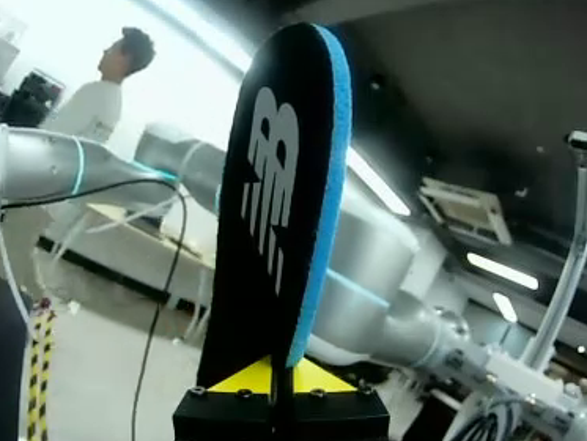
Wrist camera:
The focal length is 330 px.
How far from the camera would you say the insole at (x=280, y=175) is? 12.0 centimeters
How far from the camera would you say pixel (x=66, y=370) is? 140.1 centimeters
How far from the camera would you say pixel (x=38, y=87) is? 183.2 centimeters
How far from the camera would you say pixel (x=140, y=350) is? 213.9 centimeters
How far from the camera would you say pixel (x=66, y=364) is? 145.2 centimeters
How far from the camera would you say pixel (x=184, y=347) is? 262.3 centimeters
